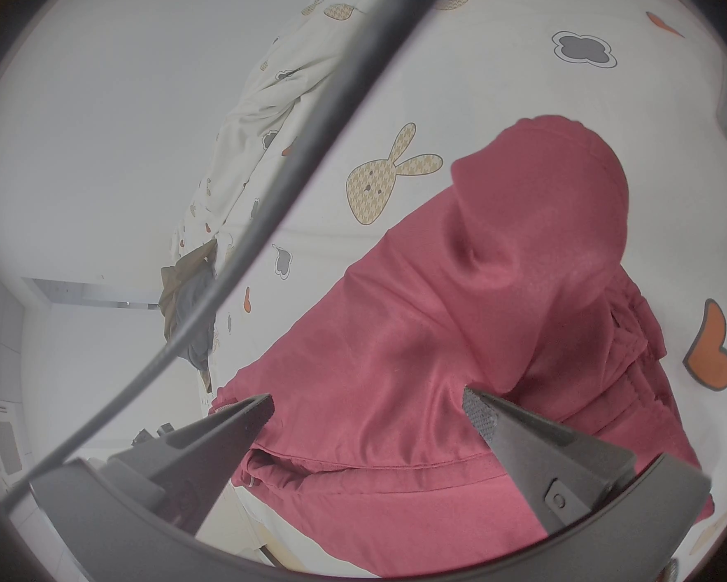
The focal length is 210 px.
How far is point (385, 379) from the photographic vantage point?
0.363 ft

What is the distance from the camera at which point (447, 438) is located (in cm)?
8.7

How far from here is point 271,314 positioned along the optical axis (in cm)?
26.2

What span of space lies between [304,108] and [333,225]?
24.6cm

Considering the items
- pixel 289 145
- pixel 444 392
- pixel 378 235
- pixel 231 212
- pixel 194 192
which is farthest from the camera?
pixel 194 192

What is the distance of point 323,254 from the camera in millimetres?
192

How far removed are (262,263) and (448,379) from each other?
287 millimetres

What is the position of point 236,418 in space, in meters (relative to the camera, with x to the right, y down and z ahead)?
(-0.045, 0.044, 0.062)

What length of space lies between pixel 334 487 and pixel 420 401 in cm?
11.3

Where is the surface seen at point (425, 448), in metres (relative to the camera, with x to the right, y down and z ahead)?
(0.032, 0.082, 0.093)

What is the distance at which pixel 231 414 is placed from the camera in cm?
6.6

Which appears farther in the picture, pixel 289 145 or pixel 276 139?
pixel 276 139

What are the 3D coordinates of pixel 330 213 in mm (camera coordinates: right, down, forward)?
(-31, -72, 191)

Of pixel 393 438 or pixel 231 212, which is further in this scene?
pixel 231 212

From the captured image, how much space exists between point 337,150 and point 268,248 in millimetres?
164

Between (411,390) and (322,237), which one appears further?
(322,237)

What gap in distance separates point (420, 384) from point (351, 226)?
0.416 ft

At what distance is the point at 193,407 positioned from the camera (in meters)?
0.905

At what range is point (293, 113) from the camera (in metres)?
0.298

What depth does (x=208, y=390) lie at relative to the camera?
581 mm

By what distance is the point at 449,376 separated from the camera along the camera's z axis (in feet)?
0.310

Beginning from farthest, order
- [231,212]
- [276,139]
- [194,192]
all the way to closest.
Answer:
1. [194,192]
2. [231,212]
3. [276,139]

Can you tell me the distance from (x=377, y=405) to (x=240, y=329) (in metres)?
0.340
